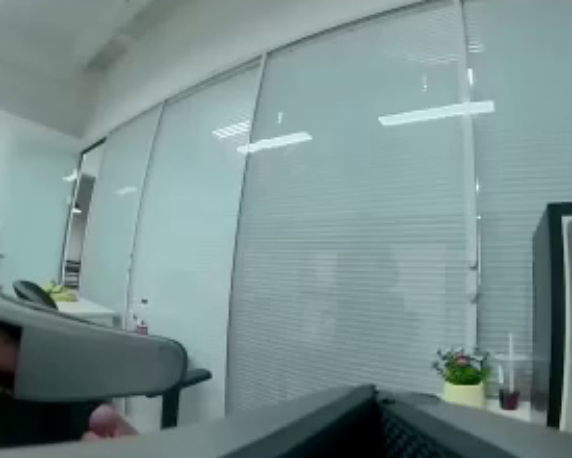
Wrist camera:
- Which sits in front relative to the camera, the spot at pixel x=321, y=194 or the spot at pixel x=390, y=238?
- Going with the spot at pixel x=390, y=238.
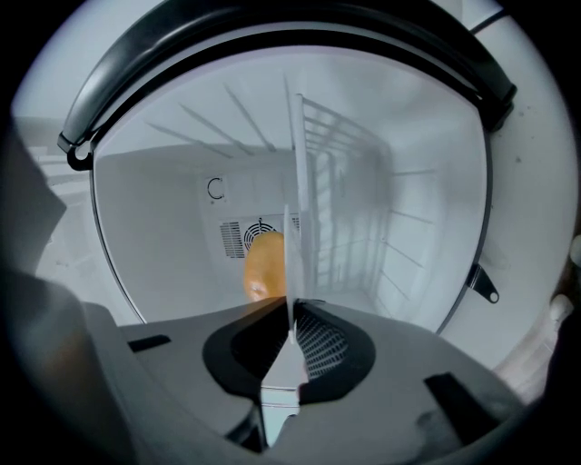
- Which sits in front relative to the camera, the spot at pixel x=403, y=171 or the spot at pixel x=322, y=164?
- Going with the spot at pixel x=403, y=171.
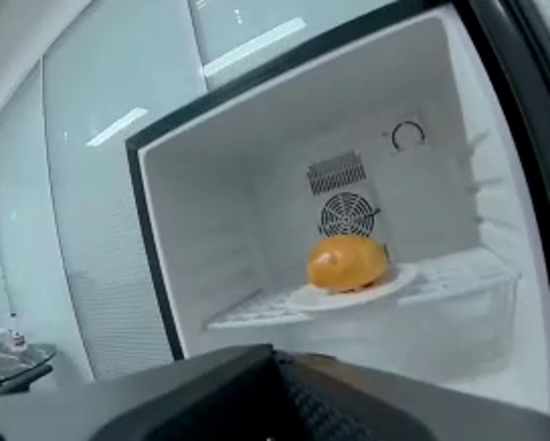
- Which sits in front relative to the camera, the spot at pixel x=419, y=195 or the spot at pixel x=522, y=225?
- Going with the spot at pixel x=522, y=225.
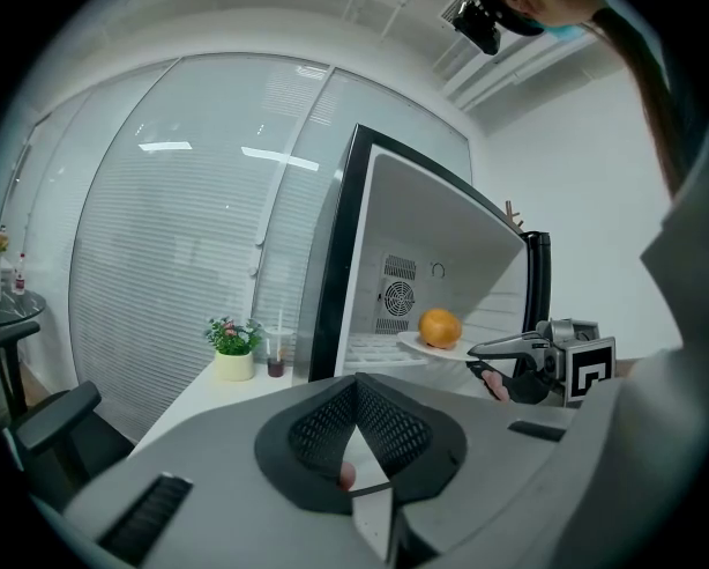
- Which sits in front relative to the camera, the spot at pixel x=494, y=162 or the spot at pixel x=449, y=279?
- Going with the spot at pixel x=449, y=279.
